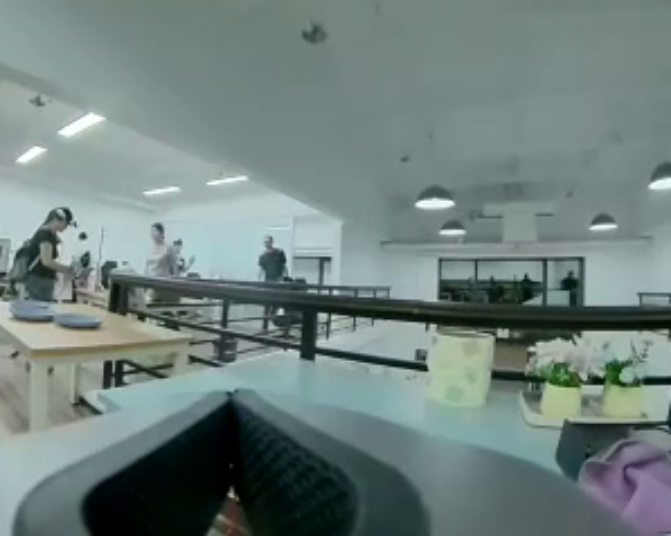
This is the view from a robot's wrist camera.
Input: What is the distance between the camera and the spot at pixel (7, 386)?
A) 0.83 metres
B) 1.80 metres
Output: B) 1.80 metres
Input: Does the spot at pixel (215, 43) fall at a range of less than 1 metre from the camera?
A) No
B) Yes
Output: A) No
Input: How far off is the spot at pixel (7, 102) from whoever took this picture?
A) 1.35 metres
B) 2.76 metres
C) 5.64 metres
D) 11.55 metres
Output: B) 2.76 metres
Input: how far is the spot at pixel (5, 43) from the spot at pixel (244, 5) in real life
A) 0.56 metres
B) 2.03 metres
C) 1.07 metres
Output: B) 2.03 metres
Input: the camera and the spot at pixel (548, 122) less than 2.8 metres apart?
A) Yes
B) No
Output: B) No
